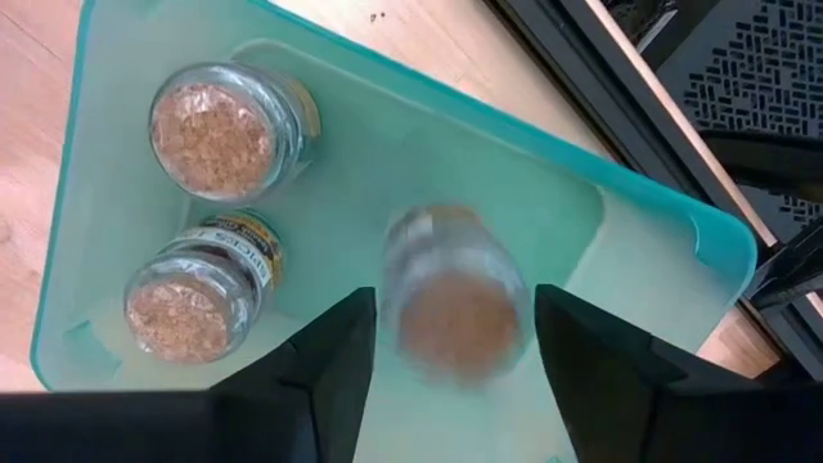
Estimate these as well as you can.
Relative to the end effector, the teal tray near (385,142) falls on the left.
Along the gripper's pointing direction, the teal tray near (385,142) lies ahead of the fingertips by 2.8 in.
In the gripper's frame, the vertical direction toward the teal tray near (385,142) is up.
